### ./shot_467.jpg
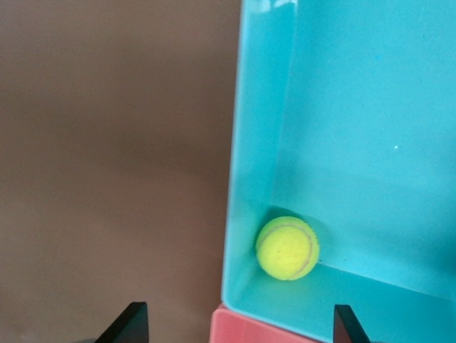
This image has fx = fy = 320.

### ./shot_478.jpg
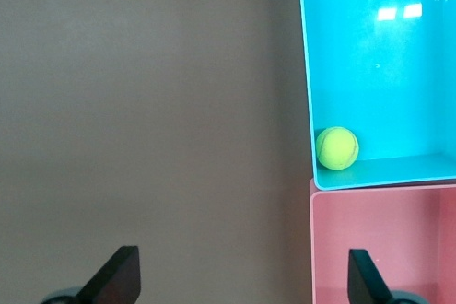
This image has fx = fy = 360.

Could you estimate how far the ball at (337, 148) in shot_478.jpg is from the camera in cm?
Roughly 53.2 centimetres from the viewpoint.
